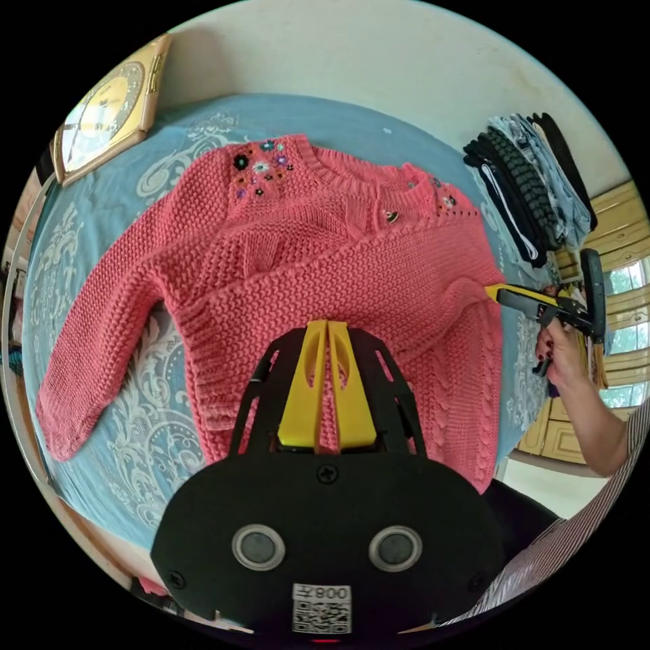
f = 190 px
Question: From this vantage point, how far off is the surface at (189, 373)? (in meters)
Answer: 0.131 m.

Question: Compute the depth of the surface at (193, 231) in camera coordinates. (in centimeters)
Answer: 14.4 cm.

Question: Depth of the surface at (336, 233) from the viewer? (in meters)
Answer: 0.187 m.

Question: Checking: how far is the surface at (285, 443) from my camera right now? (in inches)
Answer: 2.4 in.

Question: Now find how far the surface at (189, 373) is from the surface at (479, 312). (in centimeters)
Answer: 36.6 cm.

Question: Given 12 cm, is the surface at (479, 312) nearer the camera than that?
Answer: No.

